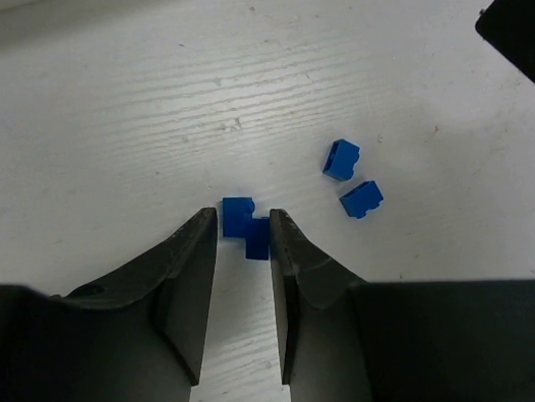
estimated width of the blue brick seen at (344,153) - 12 mm
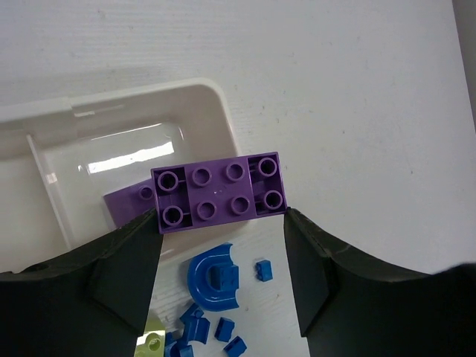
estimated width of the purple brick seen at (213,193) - 31 mm
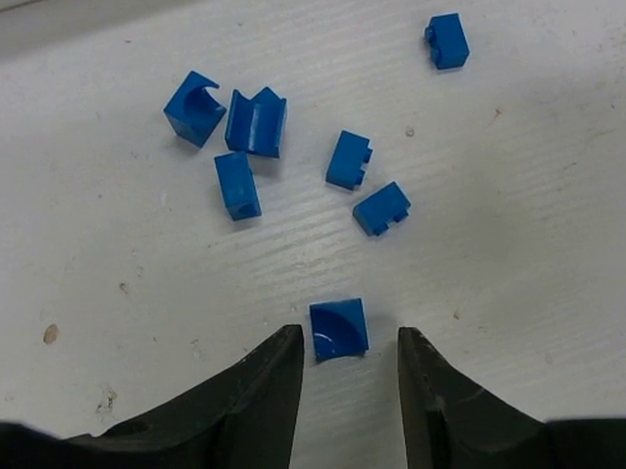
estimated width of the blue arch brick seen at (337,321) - 16 mm
